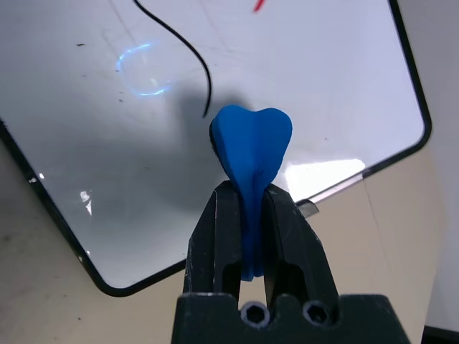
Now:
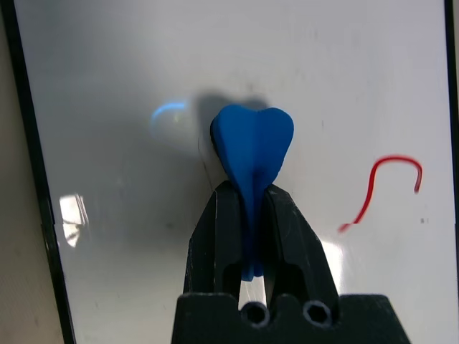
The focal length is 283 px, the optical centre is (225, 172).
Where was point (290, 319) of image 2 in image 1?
on the gripper
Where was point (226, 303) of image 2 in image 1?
on the gripper
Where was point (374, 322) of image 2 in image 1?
on the gripper
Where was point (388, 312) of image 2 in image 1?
on the gripper
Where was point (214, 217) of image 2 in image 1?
on the gripper
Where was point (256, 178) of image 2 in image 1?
moved
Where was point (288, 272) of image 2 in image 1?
on the gripper
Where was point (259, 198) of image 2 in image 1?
on the gripper
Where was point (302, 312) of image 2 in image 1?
on the gripper
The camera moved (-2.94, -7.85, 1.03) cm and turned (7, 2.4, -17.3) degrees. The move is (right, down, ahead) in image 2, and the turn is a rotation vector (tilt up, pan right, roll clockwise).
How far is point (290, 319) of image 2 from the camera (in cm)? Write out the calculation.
In image 1: it moves with the camera, so can't triangulate
Estimated depth ≈ 6.2 cm
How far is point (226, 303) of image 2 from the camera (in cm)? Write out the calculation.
In image 1: it moves with the camera, so can't triangulate
Estimated depth ≈ 6.3 cm
